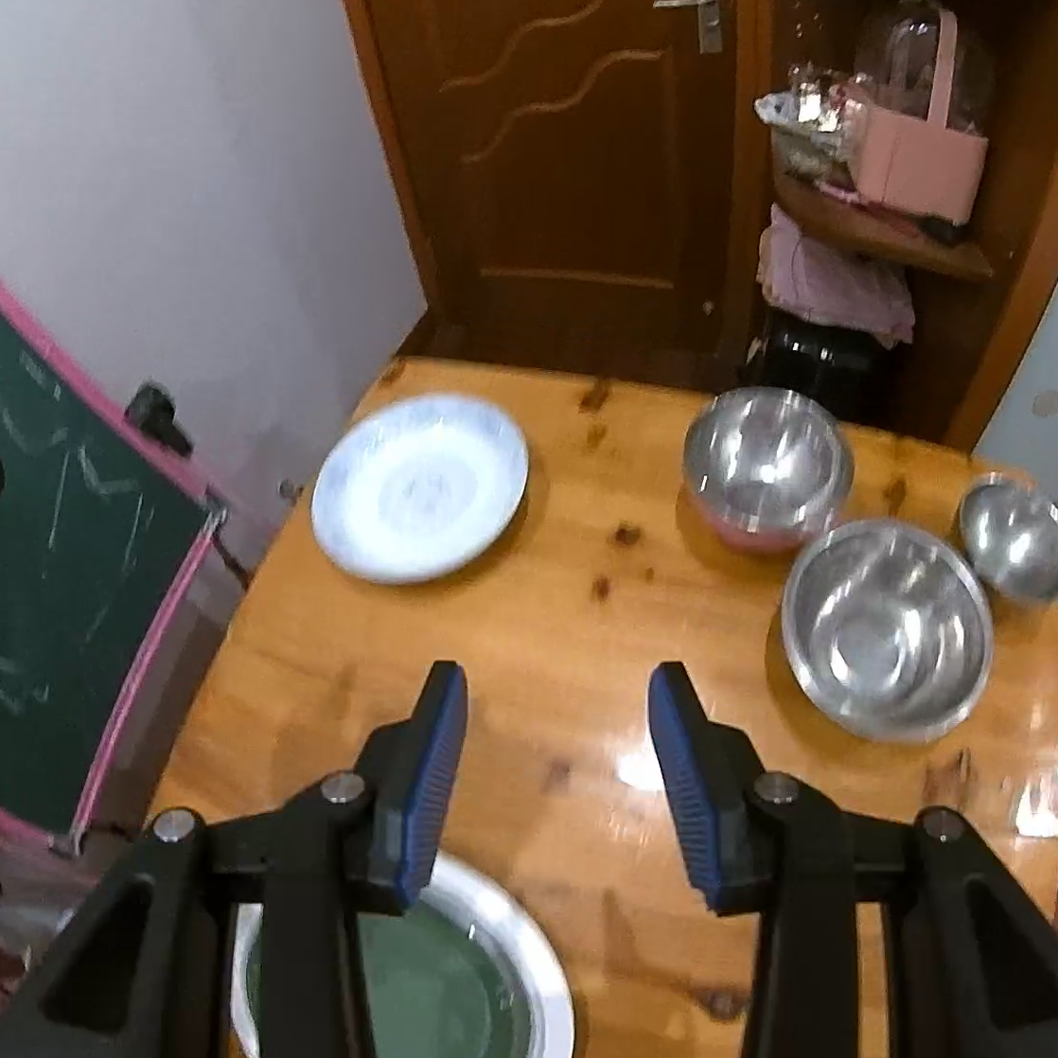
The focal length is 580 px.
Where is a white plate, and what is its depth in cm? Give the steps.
Pixel: (420, 486)
Opposite edges: (317, 540), (522, 437)
Size in pixels = sqrt((522 - 317)^2 + (540 - 437)^2) = 229 px
Physical size: about 17.9 cm
Distance = focal length * physical size / size in pixels = 580 * 17.9 / 229 = 45.3 cm
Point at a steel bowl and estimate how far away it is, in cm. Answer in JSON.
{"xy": [767, 461], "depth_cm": 39.9}
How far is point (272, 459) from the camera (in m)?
1.146
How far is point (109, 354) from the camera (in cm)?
68.9
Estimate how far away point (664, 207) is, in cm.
119.3
